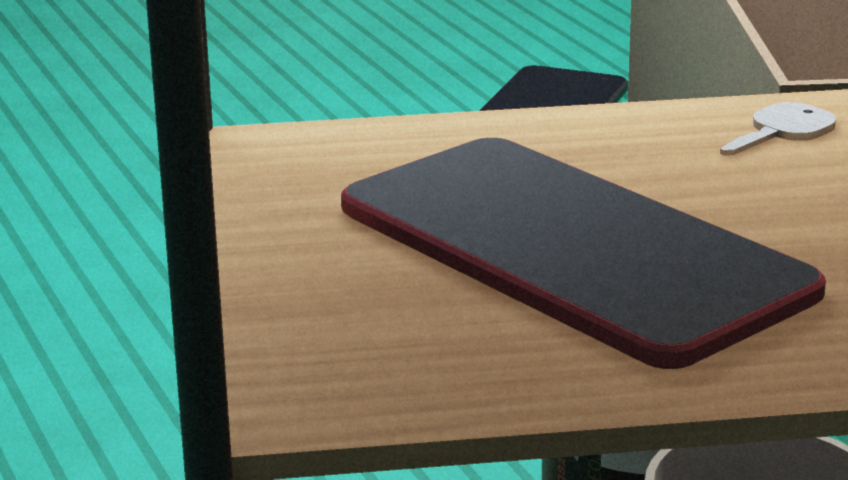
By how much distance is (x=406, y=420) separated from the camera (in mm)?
545

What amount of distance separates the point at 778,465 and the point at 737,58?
0.29 meters

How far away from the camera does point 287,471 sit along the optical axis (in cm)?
53.3

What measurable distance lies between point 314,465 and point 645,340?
107 mm

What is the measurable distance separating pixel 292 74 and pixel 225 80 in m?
0.05

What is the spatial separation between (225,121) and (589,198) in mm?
636

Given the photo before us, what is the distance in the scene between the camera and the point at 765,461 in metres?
0.68

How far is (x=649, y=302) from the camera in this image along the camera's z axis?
59.0cm

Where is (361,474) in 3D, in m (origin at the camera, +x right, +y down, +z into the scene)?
(-0.028, 0.106, 0.876)

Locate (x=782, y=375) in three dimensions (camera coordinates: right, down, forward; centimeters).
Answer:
(10.5, 4.0, 56.5)

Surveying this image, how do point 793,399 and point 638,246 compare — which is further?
point 638,246

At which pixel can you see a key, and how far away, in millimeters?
(784,125), 730 millimeters

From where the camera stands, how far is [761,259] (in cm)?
61.6

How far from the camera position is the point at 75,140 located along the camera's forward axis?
123.9 centimetres

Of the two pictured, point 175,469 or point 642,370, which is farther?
point 175,469

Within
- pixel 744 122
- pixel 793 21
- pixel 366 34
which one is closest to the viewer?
pixel 744 122

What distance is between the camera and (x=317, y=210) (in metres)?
0.68

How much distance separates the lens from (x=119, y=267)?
107.2 centimetres
